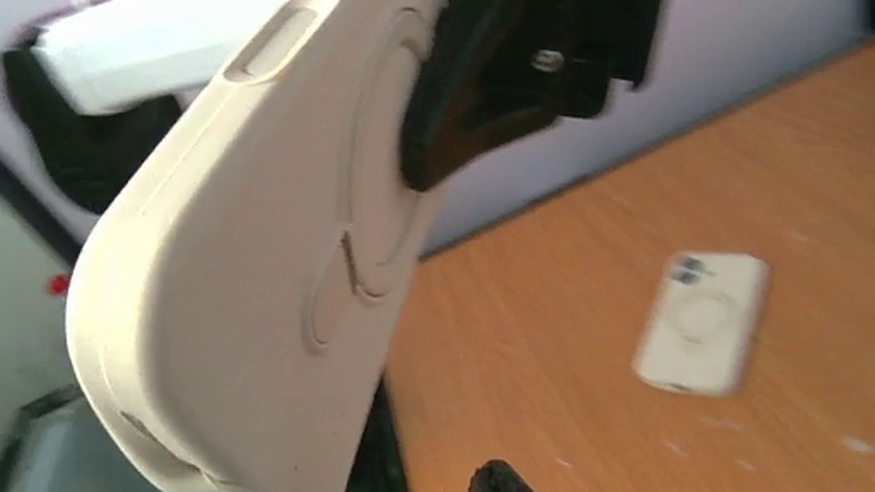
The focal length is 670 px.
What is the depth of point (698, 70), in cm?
82.3
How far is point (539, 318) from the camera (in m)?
0.676
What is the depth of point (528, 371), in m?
0.633
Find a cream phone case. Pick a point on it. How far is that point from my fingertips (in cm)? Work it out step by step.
Where the fingertips would meet: at (370, 484), depth: about 9.6 cm
Cream phone case: at (696, 340), depth: about 55.6 cm
Ahead = object depth - fingertip depth = 55.6 - 9.6 = 46.0 cm
Right of the fingertips: about 28.0 cm
Down from the fingertips: about 3.8 cm
Distance = sqrt(ahead^2 + right^2 + down^2) = sqrt(46.0^2 + 28.0^2 + 3.8^2) = 54.0 cm
